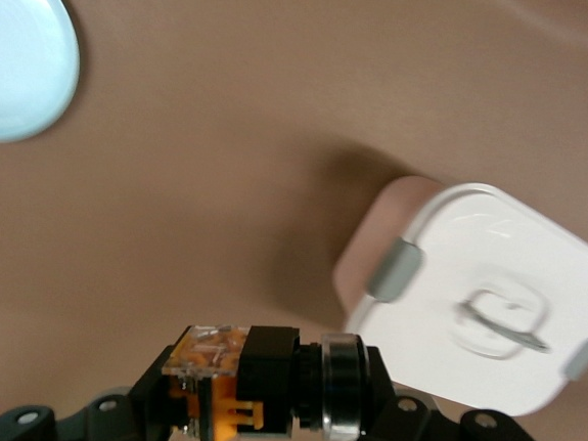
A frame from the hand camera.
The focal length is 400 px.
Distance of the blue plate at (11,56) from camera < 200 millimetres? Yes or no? No.
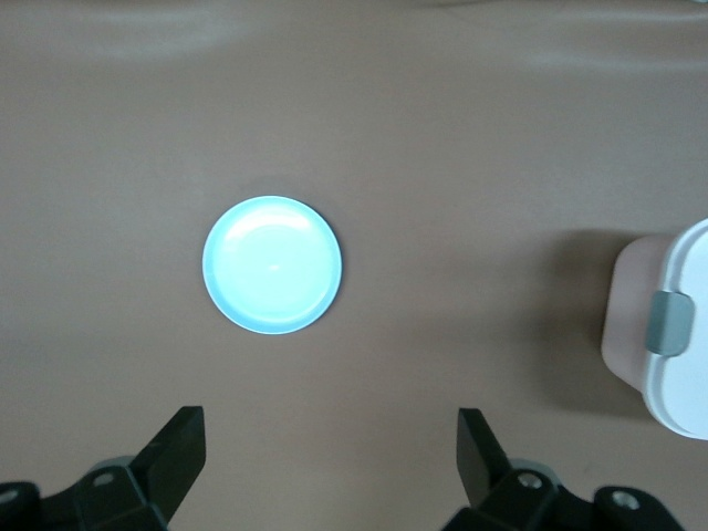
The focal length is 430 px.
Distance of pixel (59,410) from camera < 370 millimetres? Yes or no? No.
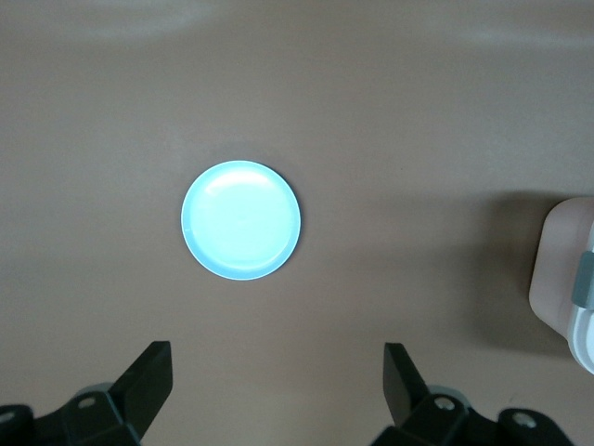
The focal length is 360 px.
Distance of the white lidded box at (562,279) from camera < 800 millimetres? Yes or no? Yes.
